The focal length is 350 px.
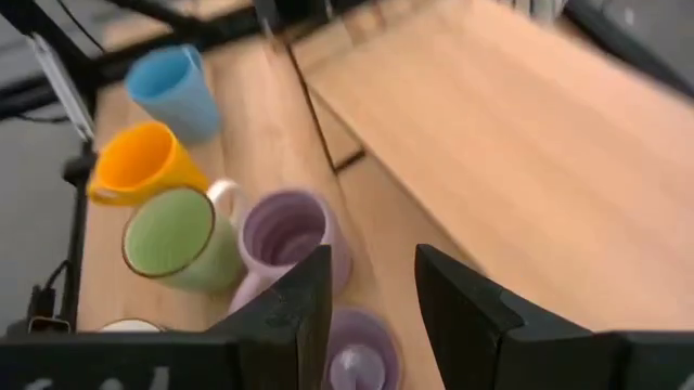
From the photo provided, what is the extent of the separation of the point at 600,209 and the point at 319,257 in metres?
0.206

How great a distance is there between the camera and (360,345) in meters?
0.318

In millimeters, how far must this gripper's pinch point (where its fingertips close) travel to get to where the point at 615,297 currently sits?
164

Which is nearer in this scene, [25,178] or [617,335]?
[617,335]

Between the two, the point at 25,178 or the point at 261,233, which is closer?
the point at 261,233

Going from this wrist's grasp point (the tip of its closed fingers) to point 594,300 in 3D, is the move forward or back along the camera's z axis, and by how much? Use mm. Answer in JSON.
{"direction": "forward", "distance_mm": 82}

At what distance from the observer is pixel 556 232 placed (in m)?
0.213

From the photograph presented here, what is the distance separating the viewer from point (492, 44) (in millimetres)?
303

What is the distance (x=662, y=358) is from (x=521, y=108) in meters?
0.265

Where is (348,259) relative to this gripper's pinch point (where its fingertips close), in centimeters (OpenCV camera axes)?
(-0.6, 4.4, 24.5)

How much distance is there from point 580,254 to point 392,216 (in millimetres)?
211

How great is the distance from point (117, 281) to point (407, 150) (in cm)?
37.1

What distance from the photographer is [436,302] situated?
0.088 m

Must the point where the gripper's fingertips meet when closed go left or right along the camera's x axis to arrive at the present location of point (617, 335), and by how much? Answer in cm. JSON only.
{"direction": "right", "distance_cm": 1.9}

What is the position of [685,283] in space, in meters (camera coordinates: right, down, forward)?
(0.185, 0.047, 0.189)

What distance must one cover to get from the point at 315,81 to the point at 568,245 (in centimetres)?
23.2

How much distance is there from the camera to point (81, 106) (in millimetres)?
543

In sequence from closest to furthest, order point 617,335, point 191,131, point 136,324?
point 617,335 → point 136,324 → point 191,131

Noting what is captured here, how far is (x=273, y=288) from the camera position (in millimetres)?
74

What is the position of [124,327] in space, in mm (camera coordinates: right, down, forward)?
(-160, 95, 253)

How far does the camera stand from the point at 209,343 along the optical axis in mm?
34

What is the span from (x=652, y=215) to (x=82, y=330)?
0.524m

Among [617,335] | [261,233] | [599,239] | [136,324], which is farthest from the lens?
[261,233]

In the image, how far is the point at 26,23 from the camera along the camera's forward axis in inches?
19.34

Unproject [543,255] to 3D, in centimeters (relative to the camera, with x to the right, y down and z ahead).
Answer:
(11.8, 3.4, 20.8)

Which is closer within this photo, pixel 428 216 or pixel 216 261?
pixel 428 216

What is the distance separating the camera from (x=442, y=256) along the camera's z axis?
0.095 m
